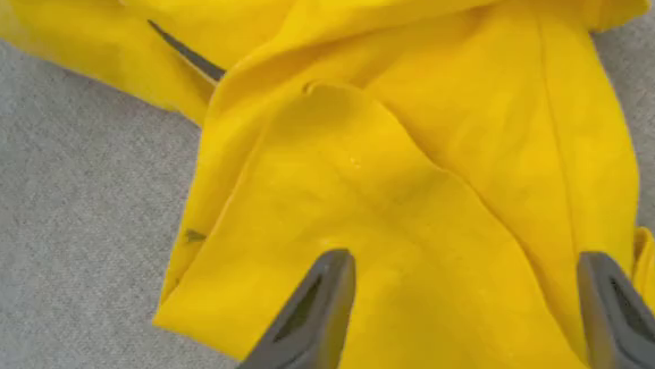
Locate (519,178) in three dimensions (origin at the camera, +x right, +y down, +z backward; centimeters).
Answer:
(4.7, -0.1, -13.3)

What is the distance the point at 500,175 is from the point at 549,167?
13mm

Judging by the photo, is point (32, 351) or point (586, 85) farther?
point (32, 351)

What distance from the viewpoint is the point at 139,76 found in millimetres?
188

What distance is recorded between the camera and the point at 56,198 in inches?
9.03

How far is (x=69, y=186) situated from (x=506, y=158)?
0.164 m

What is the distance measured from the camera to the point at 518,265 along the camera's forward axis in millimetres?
129

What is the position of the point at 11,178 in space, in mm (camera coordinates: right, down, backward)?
(-113, -2, -238)

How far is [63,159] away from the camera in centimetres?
23.1

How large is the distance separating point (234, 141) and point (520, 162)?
0.074 meters

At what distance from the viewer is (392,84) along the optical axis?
143mm

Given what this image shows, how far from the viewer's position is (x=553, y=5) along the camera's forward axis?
13.4cm

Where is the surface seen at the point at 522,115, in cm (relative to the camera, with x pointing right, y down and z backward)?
(4.8, -1.7, -13.2)

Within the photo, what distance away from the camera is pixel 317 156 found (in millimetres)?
146

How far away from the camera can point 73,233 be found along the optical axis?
0.224 meters

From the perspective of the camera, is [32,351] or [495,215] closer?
[495,215]

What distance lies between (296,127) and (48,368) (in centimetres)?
13.7

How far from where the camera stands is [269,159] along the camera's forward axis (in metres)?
0.152

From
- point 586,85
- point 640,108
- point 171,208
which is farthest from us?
point 171,208

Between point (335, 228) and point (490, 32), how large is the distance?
0.063 metres

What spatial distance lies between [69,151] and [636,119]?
0.651ft

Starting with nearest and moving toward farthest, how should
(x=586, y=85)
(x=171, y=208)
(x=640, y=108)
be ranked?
(x=586, y=85) → (x=640, y=108) → (x=171, y=208)

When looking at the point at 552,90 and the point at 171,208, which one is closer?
the point at 552,90
